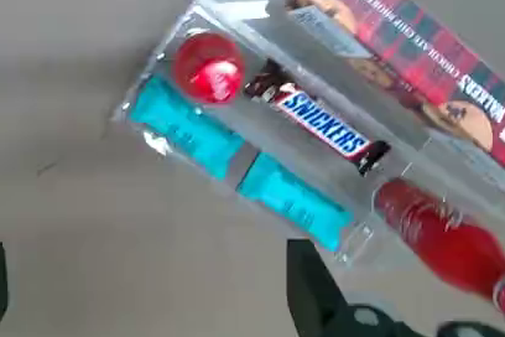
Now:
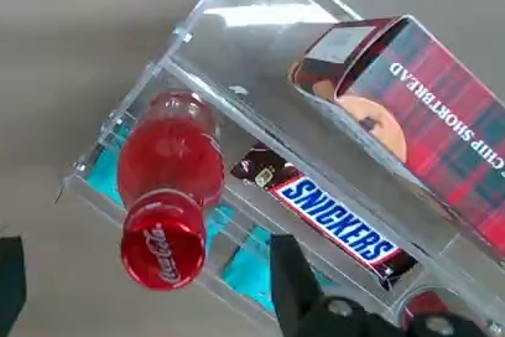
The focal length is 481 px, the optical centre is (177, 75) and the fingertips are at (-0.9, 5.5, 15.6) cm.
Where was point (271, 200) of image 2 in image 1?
[274, 114]
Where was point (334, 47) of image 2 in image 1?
out of view
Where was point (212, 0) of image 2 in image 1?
out of view
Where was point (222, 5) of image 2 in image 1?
out of view
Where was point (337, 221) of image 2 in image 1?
[324, 123]
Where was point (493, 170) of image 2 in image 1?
[408, 37]
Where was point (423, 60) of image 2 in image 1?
out of view
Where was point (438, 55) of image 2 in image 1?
out of view
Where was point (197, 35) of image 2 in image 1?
out of view
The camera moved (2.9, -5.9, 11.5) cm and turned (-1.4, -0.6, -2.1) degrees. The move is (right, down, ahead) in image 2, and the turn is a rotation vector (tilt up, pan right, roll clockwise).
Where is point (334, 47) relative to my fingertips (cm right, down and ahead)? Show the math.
Same point in image 1: out of view, so can't triangulate
Estimated depth: about 20.9 cm
Right of the camera = (x - centre x) * depth / focal length = (334 - 177) * 20.9 / 481 = 6.8 cm
Down from the camera = (y - centre y) * depth / focal length = (47 - 75) * 20.9 / 481 = -1.2 cm
Offset = (right, down, depth) - fingertips = (6.8, -1.2, 20.9) - (-0.9, 5.5, 15.6) = (7.7, -6.7, 5.3) cm
Would the fingertips close on that exact spot? no
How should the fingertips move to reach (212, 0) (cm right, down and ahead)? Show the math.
Same point in image 1: out of view, so can't triangulate
Estimated depth: about 23.6 cm
Right of the camera = (x - centre x) * depth / focal length = (212 - 177) * 23.6 / 481 = 1.7 cm
Down from the camera = (y - centre y) * depth / focal length = (0 - 75) * 23.6 / 481 = -3.7 cm
Offset = (right, down, depth) - fingertips = (1.7, -3.7, 23.6) - (-0.9, 5.5, 15.6) = (2.6, -9.2, 8.0) cm
Would the fingertips close on that exact spot? no
